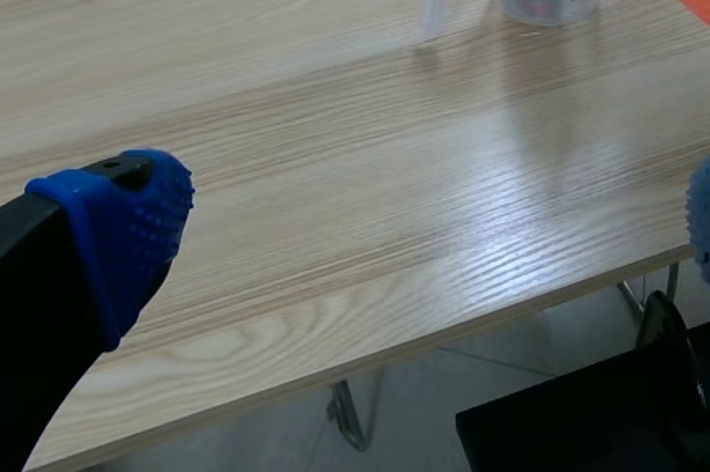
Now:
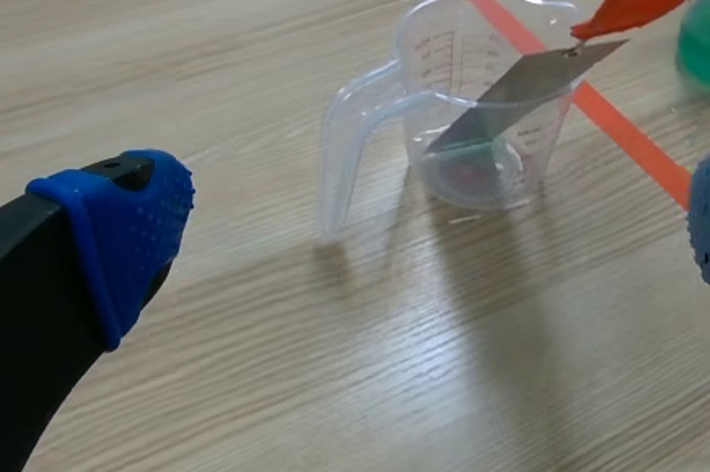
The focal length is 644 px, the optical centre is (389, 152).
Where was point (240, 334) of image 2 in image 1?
[356, 97]
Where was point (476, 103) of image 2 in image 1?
out of view
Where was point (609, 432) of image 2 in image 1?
[624, 163]
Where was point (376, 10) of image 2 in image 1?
out of view
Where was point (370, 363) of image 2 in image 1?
[449, 117]
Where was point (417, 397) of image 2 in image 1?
[482, 137]
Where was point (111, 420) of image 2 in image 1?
[268, 140]
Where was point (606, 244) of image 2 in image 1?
[643, 53]
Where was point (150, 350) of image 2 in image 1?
[294, 104]
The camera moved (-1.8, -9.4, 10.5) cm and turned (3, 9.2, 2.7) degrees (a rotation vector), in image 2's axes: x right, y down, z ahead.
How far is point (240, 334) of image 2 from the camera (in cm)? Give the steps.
In image 1: (356, 97)
Lens distortion: small
Corrected for the turn = (356, 97) rotated by (-3, -9.2, -2.7) degrees = (249, 134)
Parallax in y = 134 − 334 = -200 px
Pixels from centre = 134 − 152 = -18 px
Depth = (focal length × move down − pixels from centre × move ahead) / parallax = (644 × (-9.4) − (-18) × 10.5) / (-200) = (-6053.6 − (-189)) / (-200) = -5864.6 / (-200) = 29.3 cm
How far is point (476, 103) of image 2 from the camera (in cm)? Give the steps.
In image 1: out of view, so can't triangulate
Depth by eye ≈ 26.8 cm
